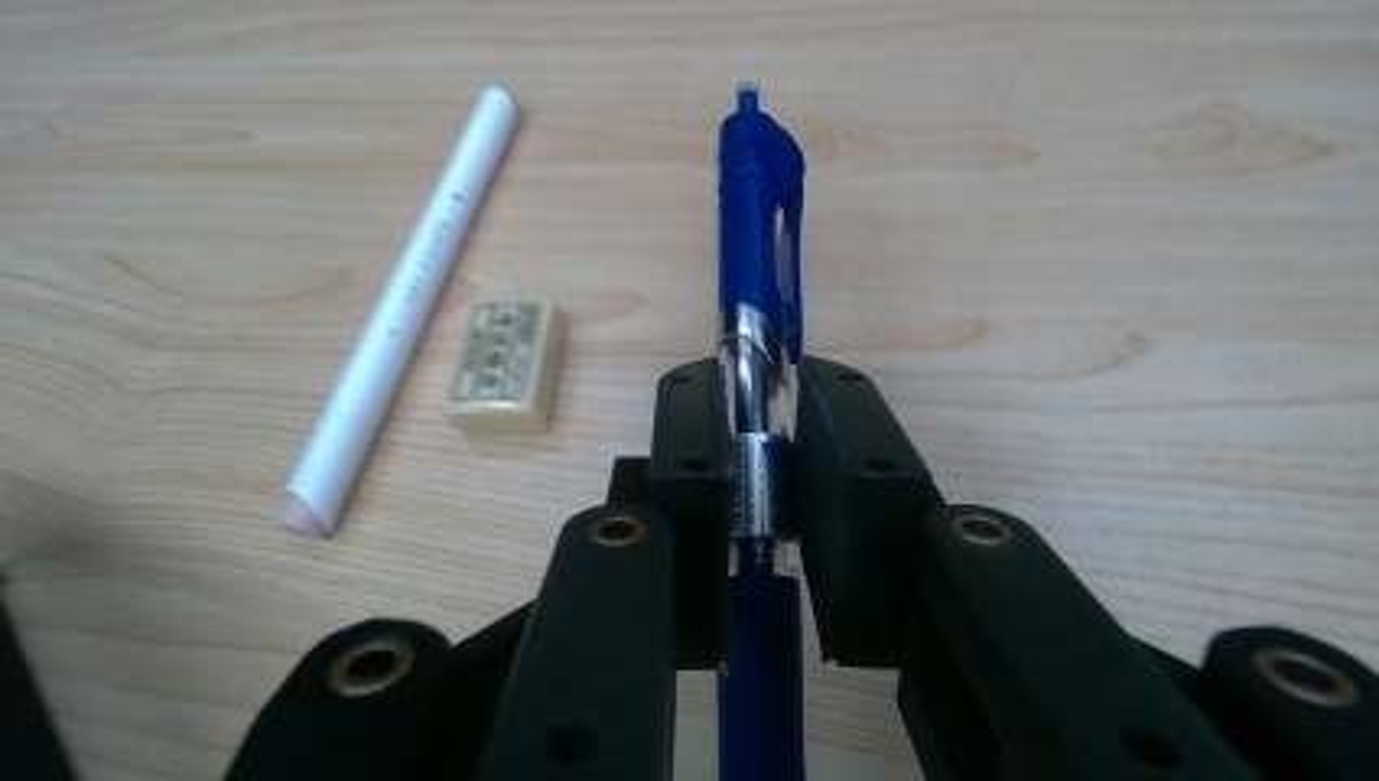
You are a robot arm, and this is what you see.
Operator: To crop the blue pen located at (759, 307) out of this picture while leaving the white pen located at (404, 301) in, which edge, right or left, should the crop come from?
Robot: right
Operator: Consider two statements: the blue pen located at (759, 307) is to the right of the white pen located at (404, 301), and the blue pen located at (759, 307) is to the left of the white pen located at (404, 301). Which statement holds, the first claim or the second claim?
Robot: the first claim
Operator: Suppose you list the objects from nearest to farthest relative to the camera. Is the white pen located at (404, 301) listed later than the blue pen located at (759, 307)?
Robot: yes
